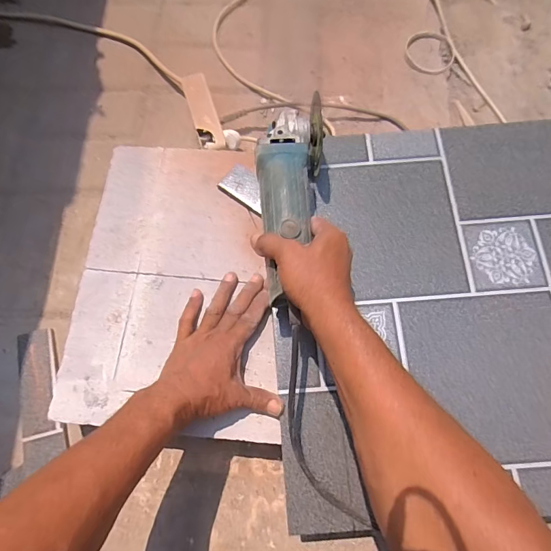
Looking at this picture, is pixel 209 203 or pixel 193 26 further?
pixel 193 26

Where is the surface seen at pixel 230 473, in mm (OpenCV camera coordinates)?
(-61, 268, 530)

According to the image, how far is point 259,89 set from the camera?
728mm

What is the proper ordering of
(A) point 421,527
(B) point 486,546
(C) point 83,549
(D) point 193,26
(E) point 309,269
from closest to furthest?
(B) point 486,546, (A) point 421,527, (C) point 83,549, (E) point 309,269, (D) point 193,26

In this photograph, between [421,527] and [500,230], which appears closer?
[421,527]

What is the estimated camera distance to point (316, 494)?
1.423 feet

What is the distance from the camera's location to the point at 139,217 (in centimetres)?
56.6

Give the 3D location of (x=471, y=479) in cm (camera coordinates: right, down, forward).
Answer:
(13.0, 13.6, 25.9)

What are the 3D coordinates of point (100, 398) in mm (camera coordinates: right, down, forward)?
(-216, 152, 483)

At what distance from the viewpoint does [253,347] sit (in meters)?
0.500

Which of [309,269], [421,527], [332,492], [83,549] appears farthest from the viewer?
[332,492]

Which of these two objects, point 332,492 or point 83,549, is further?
point 332,492

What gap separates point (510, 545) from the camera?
23.1 centimetres

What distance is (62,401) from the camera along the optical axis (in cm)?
48.8

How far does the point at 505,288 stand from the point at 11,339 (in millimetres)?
695

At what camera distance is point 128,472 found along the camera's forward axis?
33.5 cm

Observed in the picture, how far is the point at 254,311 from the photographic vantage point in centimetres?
48.7

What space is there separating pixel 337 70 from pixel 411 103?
0.507 ft

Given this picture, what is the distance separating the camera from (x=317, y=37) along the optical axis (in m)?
0.752

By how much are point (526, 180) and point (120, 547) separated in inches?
28.73

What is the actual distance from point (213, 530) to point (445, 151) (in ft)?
1.980

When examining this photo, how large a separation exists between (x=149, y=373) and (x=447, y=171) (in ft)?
1.586

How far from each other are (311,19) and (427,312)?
2.048 ft
